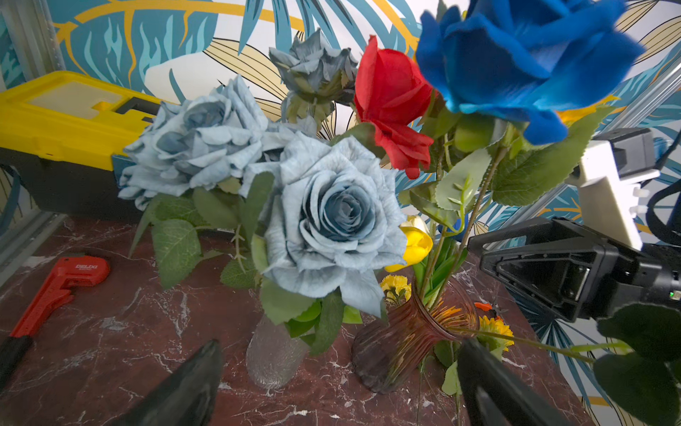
Query: Looking at the picture, what's the actual width of the big green leaf at (173, 233), in cm?
Result: 3.1
Query: How far back from the lens is the red rose, in cm?
Result: 16.3
Query: Based on this photo, what's the distance between the big green leaf at (173, 233) and the red rose at (393, 91), in cm?
Result: 17.0
